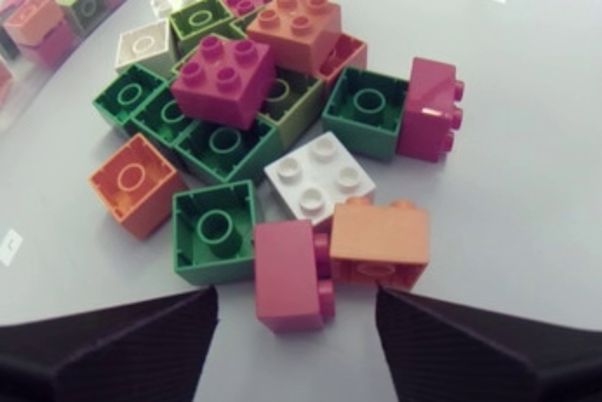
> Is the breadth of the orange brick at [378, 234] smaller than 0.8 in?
No.
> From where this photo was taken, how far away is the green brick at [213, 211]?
5.7 in.
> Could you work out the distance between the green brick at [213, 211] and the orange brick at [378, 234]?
2.4 in.
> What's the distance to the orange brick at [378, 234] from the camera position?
4.8 in.
